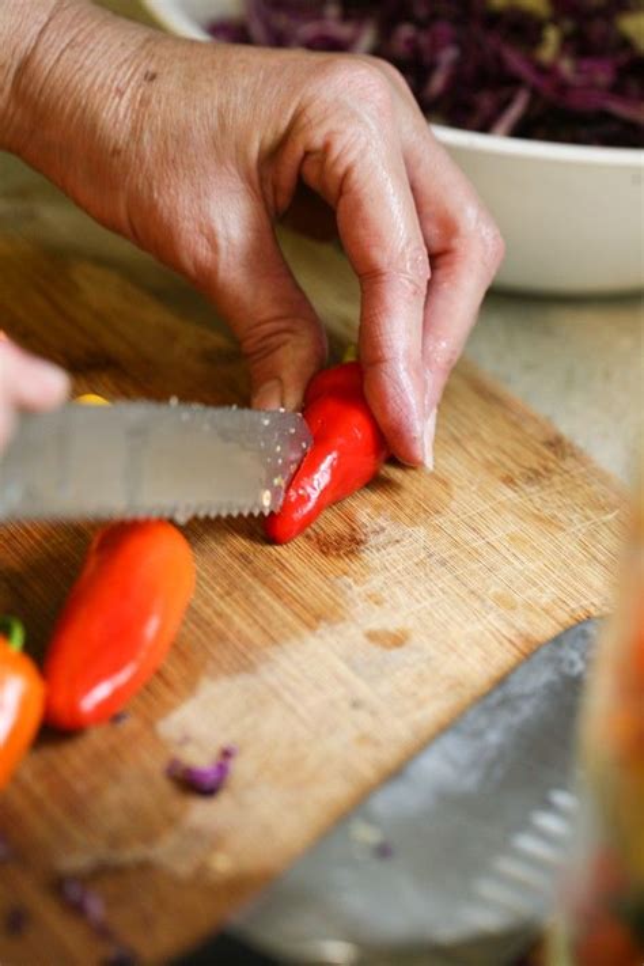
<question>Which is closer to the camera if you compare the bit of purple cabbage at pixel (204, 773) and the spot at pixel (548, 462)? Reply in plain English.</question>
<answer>Weighing the bit of purple cabbage at pixel (204, 773) against the spot at pixel (548, 462) for camera distance, the nearer is the bit of purple cabbage at pixel (204, 773).</answer>
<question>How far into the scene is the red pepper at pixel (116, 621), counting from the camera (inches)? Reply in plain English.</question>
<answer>Looking through the camera, the red pepper at pixel (116, 621) is about 21.2 inches away.</answer>
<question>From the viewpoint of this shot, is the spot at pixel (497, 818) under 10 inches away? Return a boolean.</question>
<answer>false</answer>
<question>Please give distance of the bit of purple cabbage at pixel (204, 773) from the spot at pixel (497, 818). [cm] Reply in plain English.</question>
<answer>The 3D distance between the bit of purple cabbage at pixel (204, 773) and the spot at pixel (497, 818) comes to 7.7 centimetres.</answer>
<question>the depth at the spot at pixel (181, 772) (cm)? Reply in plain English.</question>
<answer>Seen from the camera, the spot at pixel (181, 772) lies at a depth of 52.7 centimetres.</answer>
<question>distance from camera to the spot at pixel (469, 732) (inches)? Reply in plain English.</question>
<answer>The estimated depth of the spot at pixel (469, 732) from the camera is 21.2 inches.</answer>
